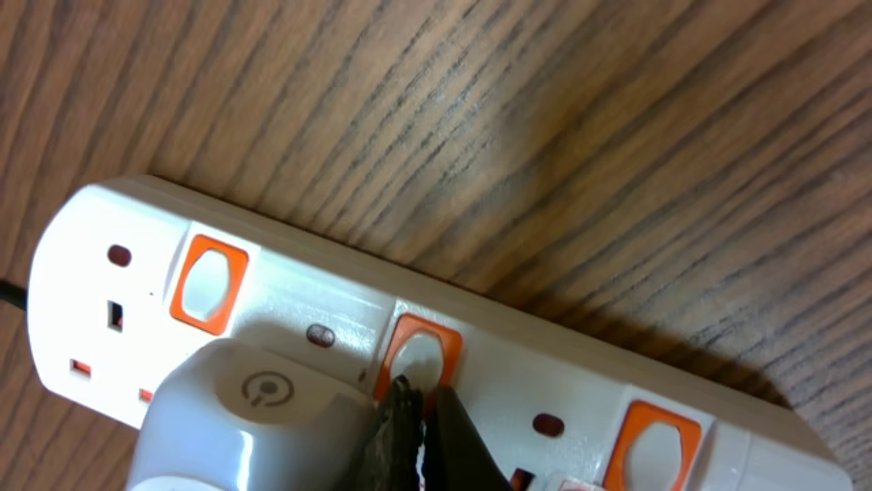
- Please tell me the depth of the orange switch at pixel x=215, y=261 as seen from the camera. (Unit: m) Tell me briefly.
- Roughly 0.105 m.
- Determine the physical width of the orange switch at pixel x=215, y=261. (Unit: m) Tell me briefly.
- Something like 0.015 m.
